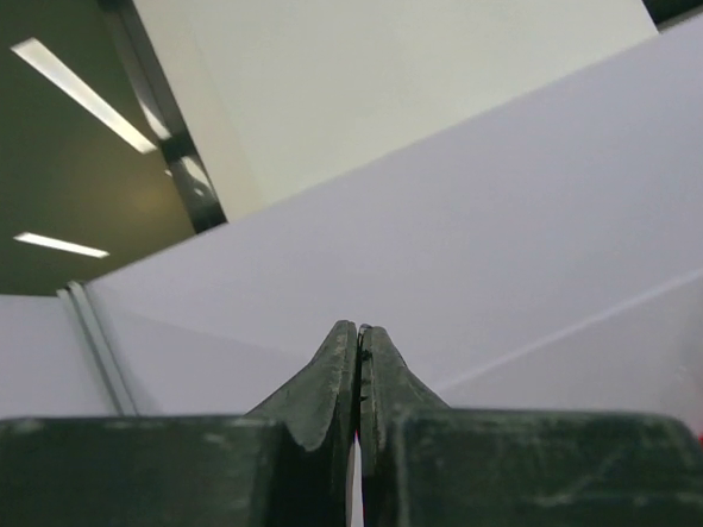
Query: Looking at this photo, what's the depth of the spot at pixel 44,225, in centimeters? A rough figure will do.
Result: 180 centimeters
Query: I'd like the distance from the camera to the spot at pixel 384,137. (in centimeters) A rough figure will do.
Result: 93 centimeters
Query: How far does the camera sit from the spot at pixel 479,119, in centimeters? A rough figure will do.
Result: 77 centimeters
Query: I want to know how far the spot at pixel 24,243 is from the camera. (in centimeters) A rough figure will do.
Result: 180 centimeters
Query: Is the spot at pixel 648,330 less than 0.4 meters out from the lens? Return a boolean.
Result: false
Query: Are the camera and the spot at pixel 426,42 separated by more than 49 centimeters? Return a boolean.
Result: true
